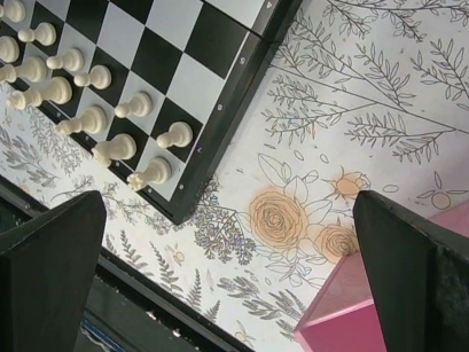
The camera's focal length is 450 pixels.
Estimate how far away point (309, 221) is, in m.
0.274
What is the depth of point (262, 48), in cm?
24.5
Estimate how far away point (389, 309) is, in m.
0.119
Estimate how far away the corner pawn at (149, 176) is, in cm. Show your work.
True size ≈ 2.9 cm
Edge pixels: (131, 189), (167, 164)
Size in the image = sqrt((167 - 131)^2 + (189 - 164)^2) = 44 px
Distance = focal length * true size / size in the image = 450 * 2.9 / 44 = 29.7 cm
